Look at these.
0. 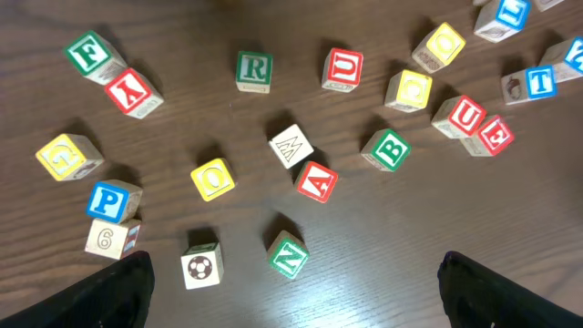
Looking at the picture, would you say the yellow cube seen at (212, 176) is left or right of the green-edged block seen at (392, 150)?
left
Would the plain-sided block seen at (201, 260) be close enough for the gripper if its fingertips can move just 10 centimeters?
no
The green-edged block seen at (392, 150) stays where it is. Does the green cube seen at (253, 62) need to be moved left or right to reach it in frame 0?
right
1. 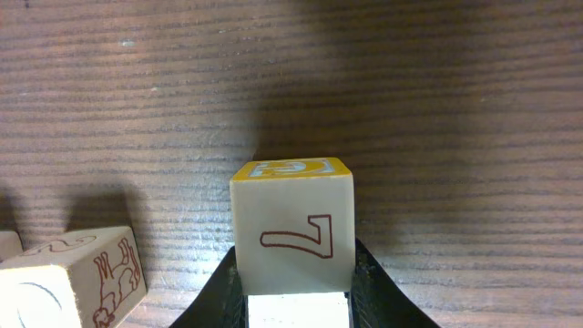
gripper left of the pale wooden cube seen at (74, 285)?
no
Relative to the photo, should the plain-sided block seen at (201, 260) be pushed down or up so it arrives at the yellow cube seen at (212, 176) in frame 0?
up
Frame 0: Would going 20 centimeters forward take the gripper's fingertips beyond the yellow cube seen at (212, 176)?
yes
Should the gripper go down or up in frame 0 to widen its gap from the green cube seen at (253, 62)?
down
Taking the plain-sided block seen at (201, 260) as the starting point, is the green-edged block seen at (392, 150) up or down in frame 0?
up
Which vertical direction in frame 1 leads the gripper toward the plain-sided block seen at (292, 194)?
up
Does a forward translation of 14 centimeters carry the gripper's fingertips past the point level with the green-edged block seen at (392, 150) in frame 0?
no
